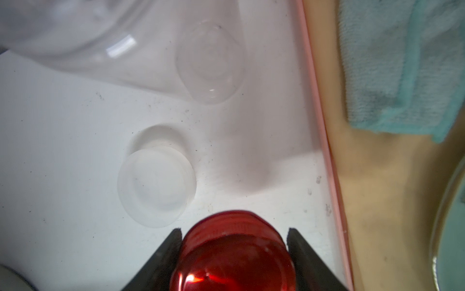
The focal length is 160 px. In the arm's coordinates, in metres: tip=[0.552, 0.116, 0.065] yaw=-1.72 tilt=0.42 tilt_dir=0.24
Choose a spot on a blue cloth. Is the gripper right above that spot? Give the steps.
Blue cloth: at (402, 38)
Where the gripper would land: (234, 237)
Error right in the picture ≈ 0.092 m
Error up in the picture ≈ 0.107 m
Picture right, in the arm's axes = (cos(yaw), sin(yaw)) = (cos(-1.72), sin(-1.72)) = (-0.149, -0.989)
Picture up, in the arm's axes = (-sin(yaw), cos(yaw)) = (0.989, -0.149)
Move = error right × picture right + error up × picture up = 0.092 × (-0.149, -0.989) + 0.107 × (0.989, -0.149) = (0.092, -0.107) m
Goal = tip + move = (0.552, 0.116) + (0.092, -0.107) = (0.644, 0.009) m
Distance to move = √(0.092² + (-0.107)²) = 0.141 m
Lined up (within 0.02 m)? 0.141 ≥ 0.02, so no
